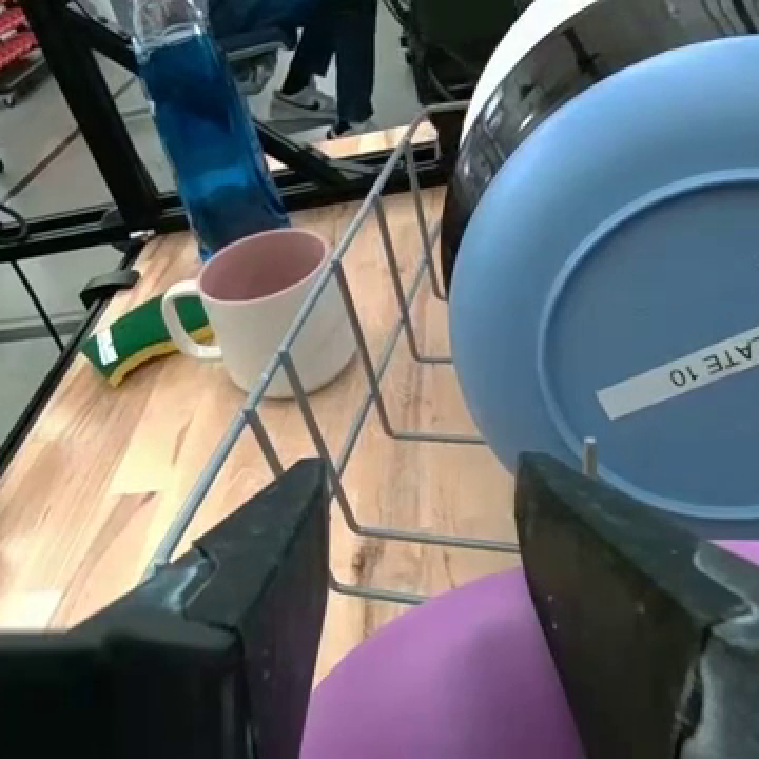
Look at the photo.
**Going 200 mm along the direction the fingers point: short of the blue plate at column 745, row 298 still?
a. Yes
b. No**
b.

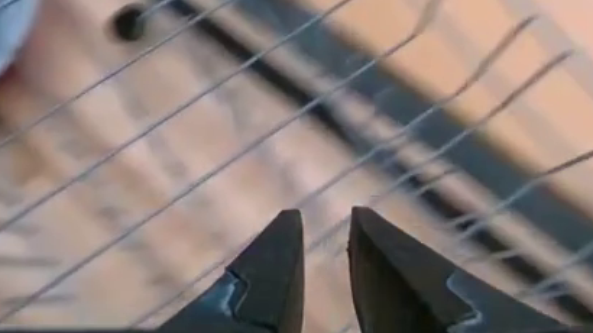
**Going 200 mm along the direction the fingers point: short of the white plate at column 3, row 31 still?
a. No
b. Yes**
b.

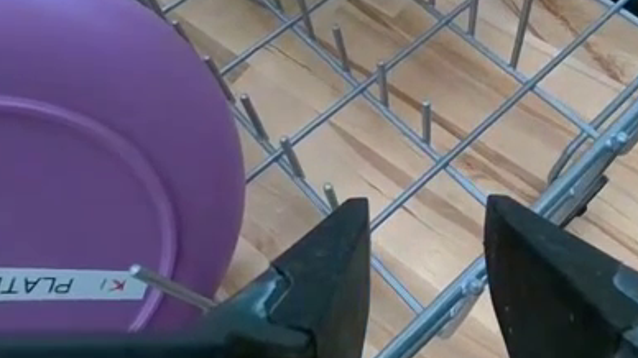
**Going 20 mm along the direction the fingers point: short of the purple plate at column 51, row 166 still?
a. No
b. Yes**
b.

